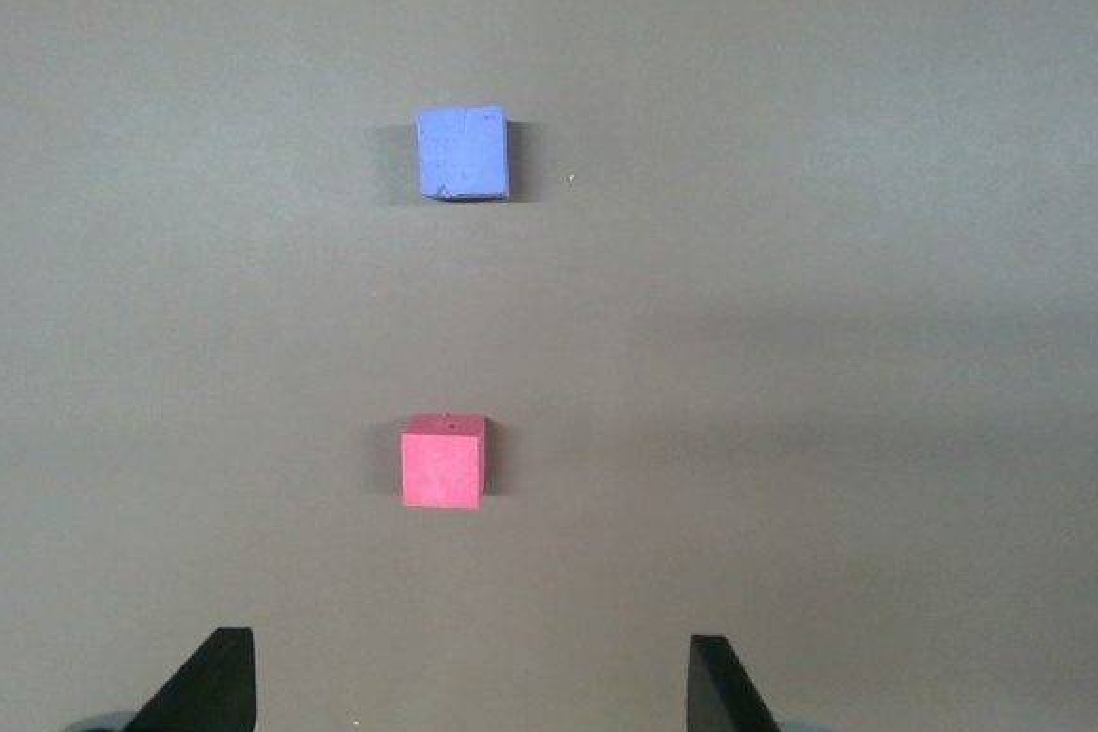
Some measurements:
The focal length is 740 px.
(1) The purple-blue block — how wide is it in reality? I need it in cm. Digits only.
Solution: 6.1
(2) depth of the purple-blue block
I need it in cm. Digits only.
Solution: 51.7
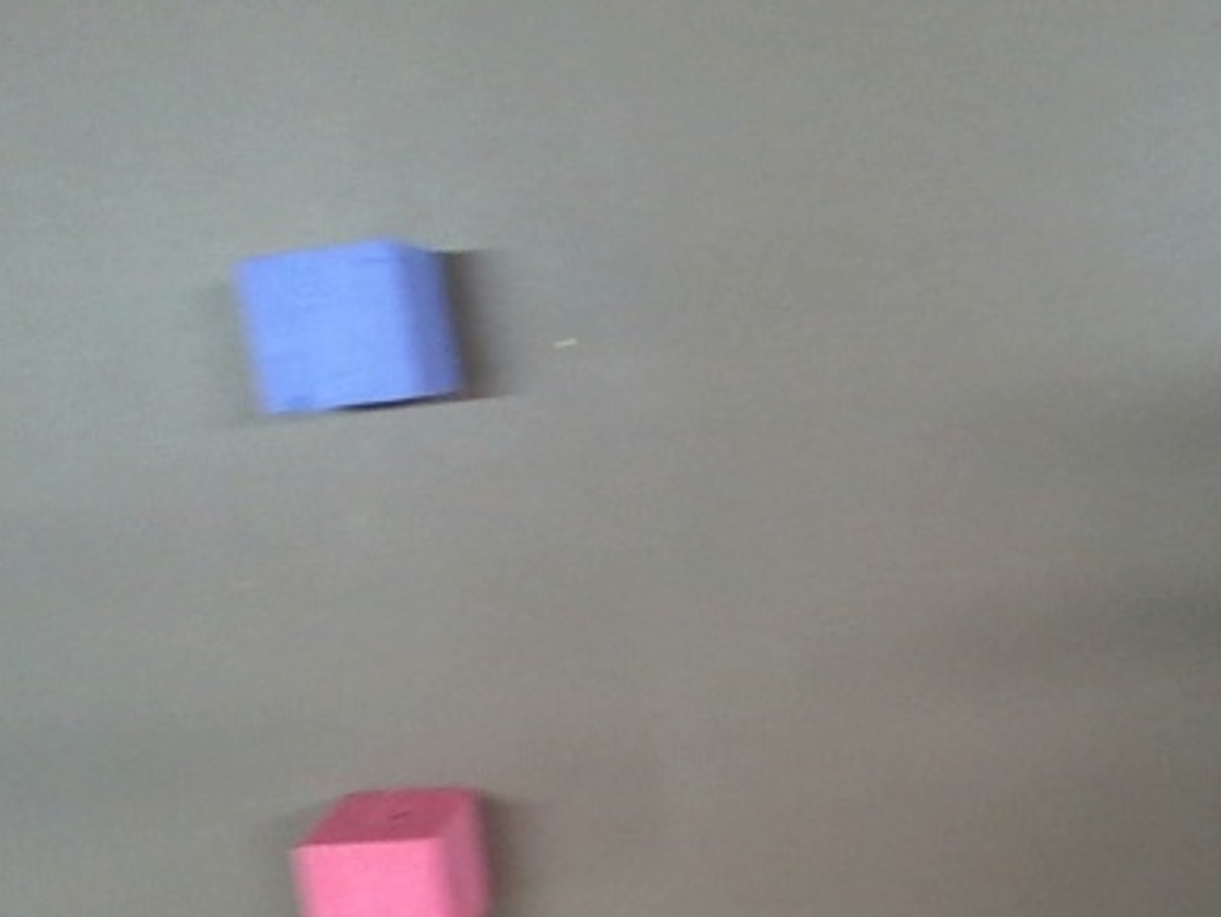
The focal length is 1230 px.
(3) depth of the purple-blue block
I need it in cm. Digits only.
Solution: 46.1
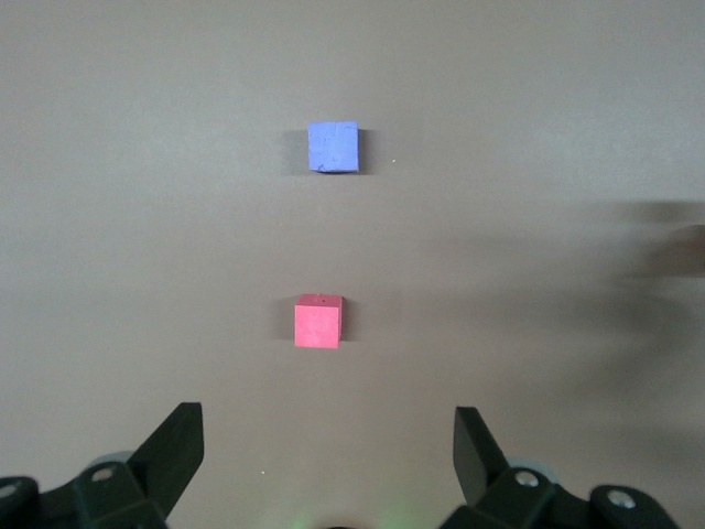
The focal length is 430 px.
(4) depth of the purple-blue block
I need it in cm. Digits only.
Solution: 53.2
